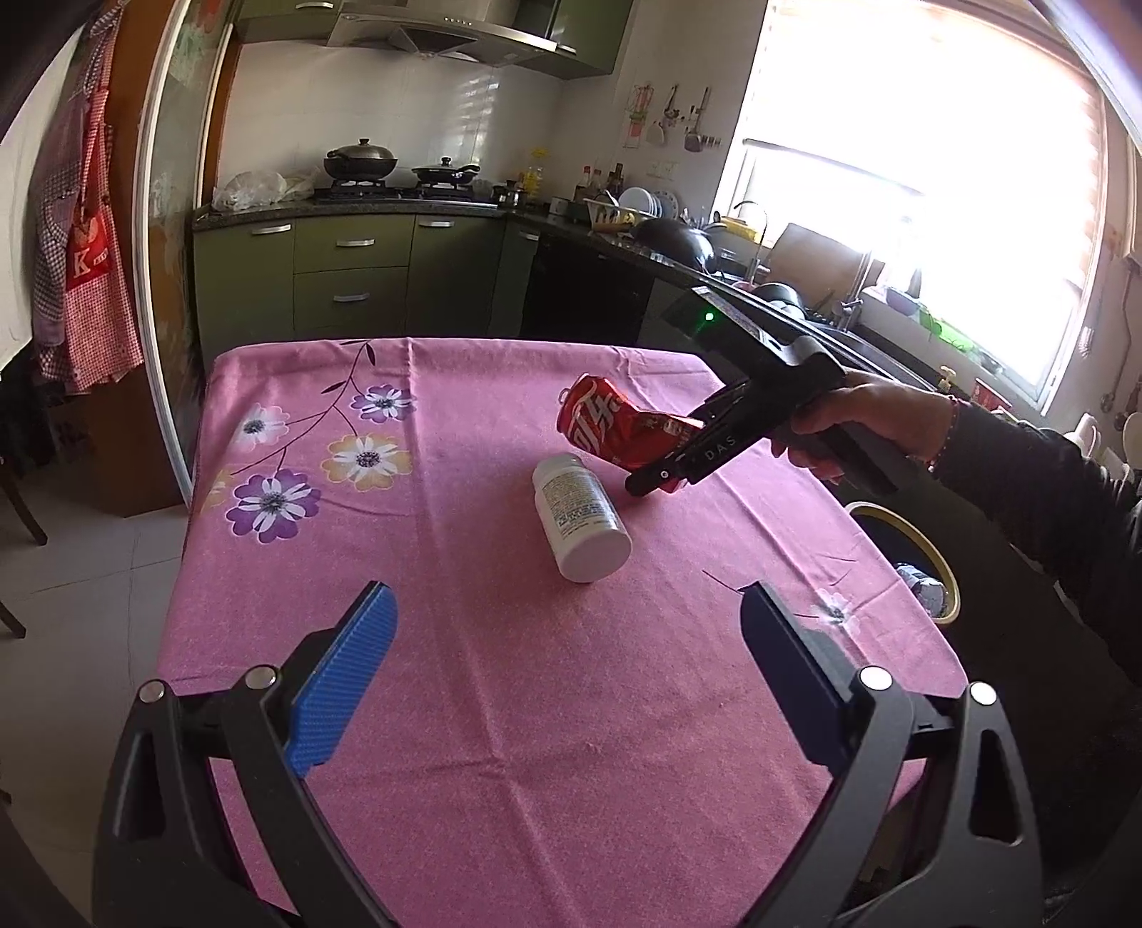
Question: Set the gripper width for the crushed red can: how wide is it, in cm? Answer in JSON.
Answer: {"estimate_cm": 4.7}

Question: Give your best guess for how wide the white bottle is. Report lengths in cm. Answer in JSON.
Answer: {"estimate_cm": 4.3}

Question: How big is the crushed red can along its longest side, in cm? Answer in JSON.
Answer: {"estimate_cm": 9.8}

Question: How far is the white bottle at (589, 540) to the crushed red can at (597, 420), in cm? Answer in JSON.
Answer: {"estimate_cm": 12.1}

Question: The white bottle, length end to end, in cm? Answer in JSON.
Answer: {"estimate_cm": 8.7}

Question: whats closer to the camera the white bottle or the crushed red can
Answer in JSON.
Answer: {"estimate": "white bottle"}

